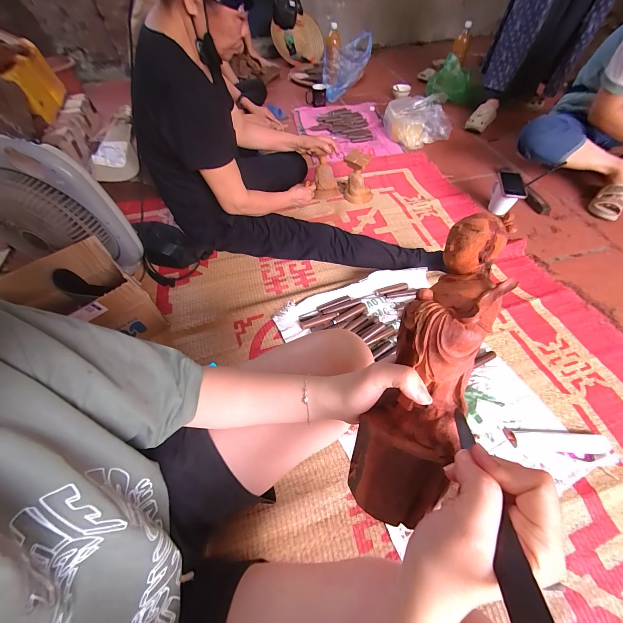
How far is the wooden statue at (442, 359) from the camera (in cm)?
24.0
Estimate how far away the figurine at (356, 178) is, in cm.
103.6
